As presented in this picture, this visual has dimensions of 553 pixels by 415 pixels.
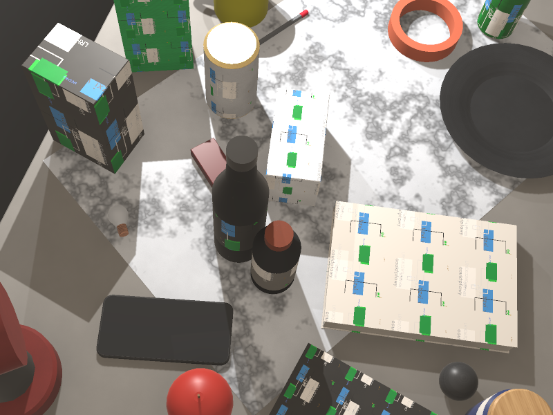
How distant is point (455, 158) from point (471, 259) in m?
0.152

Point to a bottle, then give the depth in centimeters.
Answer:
(275,257), 80.8 centimeters

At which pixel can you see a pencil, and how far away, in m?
[283, 26], 1.045 m

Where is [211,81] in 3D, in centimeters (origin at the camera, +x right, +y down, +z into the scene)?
(-7.8, -15.2, 92.4)

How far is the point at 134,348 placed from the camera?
85.5 centimetres

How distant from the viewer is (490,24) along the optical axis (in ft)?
3.415

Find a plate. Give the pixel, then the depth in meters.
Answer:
(502, 108), 1.015 meters

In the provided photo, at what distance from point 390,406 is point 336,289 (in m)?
0.142

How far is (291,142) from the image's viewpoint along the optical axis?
0.901 meters

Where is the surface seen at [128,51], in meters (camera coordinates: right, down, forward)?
(-0.187, -0.197, 0.966)

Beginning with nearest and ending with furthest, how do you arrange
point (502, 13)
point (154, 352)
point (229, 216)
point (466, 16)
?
point (229, 216), point (154, 352), point (502, 13), point (466, 16)

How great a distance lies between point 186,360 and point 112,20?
482 millimetres

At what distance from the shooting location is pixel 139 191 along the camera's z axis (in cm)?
94.1

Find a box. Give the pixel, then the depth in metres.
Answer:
(297, 146), 0.899 metres

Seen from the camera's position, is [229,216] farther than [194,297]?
No

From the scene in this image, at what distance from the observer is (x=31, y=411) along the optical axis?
2.618 ft

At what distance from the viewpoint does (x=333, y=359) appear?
2.814 ft

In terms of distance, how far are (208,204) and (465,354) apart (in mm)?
353

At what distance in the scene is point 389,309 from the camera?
86.9cm

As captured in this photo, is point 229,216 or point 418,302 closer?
point 229,216

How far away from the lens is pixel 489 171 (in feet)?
3.219
